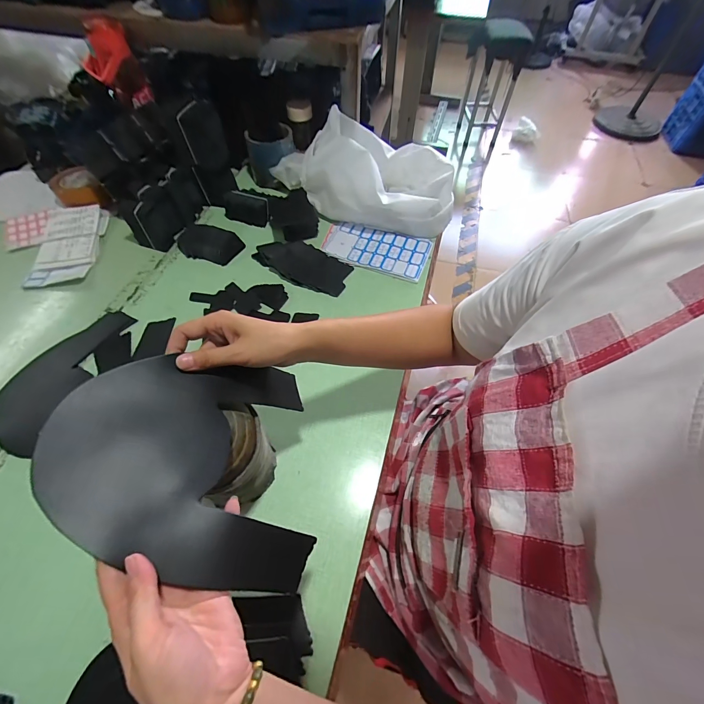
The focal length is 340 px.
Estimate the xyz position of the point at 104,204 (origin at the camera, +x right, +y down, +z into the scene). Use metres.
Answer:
(-0.543, -0.323, 0.742)

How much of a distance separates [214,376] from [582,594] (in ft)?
1.061

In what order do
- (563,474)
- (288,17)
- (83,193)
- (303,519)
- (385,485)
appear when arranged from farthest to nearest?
(83,193) → (288,17) → (385,485) → (303,519) → (563,474)

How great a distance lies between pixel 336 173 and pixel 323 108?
11.65 inches

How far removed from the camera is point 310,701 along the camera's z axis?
24.3 cm

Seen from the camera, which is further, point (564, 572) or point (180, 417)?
point (180, 417)

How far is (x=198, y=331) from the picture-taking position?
0.339 metres

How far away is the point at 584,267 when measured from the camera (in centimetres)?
23.9

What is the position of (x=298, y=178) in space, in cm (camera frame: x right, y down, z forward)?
(-12.0, -39.1, 76.4)

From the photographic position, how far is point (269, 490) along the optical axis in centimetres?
45.7

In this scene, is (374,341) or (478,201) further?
(478,201)

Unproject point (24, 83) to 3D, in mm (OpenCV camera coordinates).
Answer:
(-1091, -895, 1128)

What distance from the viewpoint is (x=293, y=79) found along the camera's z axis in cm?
76.5

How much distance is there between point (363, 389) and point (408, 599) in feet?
0.899

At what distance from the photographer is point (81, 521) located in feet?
0.799

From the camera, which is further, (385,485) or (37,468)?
(385,485)

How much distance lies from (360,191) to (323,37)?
280mm

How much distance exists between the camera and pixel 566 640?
17.1 cm

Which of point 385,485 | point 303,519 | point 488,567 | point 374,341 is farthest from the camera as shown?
point 385,485

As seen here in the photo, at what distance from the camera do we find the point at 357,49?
643mm

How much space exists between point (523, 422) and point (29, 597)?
1.885ft

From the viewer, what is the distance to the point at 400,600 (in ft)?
1.290

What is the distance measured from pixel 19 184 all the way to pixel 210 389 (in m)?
0.883
